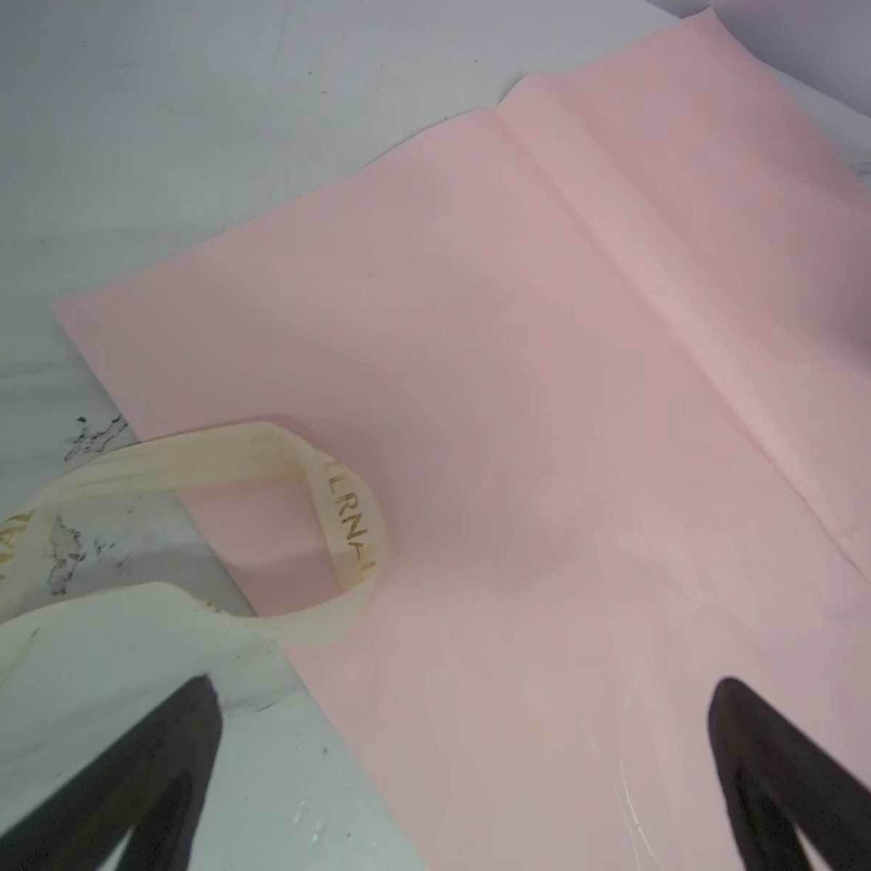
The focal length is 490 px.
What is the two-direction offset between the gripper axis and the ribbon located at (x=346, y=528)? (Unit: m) Move the gripper 0.052 meters to the left and 0.046 meters down.
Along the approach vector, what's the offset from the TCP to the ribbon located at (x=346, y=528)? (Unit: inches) Looks like 4.5 inches.
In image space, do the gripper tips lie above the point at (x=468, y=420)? No.
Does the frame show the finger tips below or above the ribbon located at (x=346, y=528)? The finger tips appear below the ribbon located at (x=346, y=528) in the frame.
